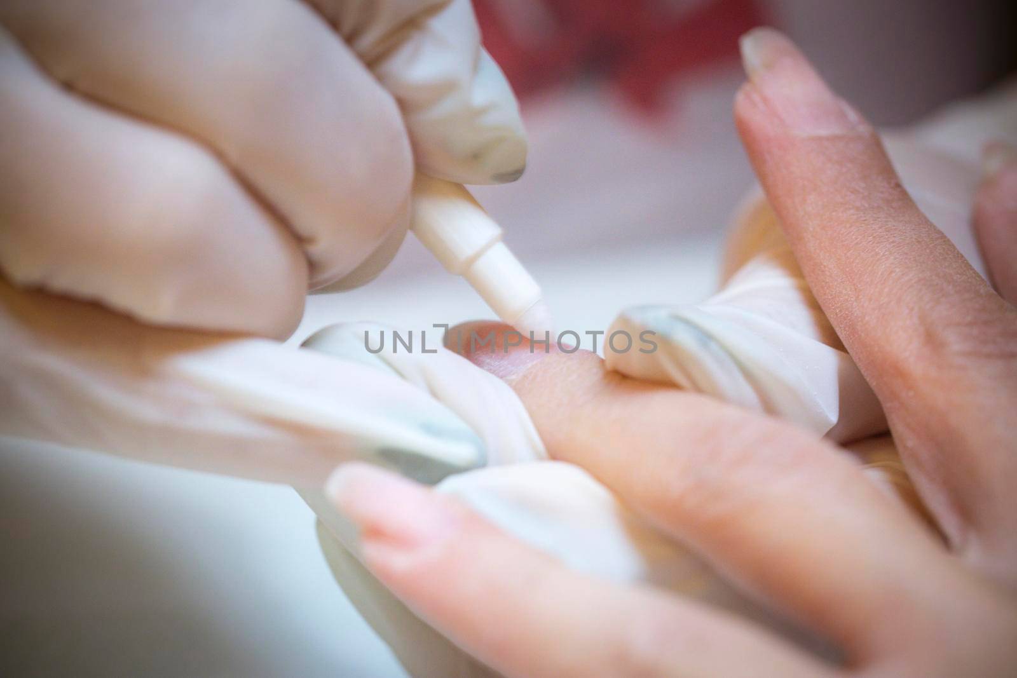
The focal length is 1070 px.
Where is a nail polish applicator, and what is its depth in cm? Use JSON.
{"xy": [477, 253], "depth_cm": 13.8}
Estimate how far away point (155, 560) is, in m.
0.14
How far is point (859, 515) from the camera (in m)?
0.11
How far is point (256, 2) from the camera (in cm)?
11.3
